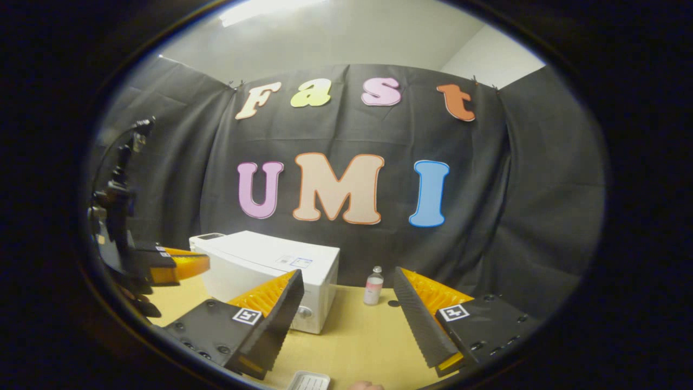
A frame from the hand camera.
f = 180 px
Find the depth of the point at (231,125). Roughly is fine.
82 cm

What's the straight distance from the point at (307,318) over to the point at (240,165)? Roughly is fine.
84 cm

Now find how far the point at (231,125) is from the point at (397,261). Roughly is fine.
126 cm

Quick check: how far is the point at (241,199) from the point at (488,194)? Roughly is fine.
120 cm

What is the distance between the camera and the point at (292,186)? Roughly is fine.
76 cm

Is the point at (397,261) nearer to the camera than the point at (307,318), or the other way round?
The point at (307,318)

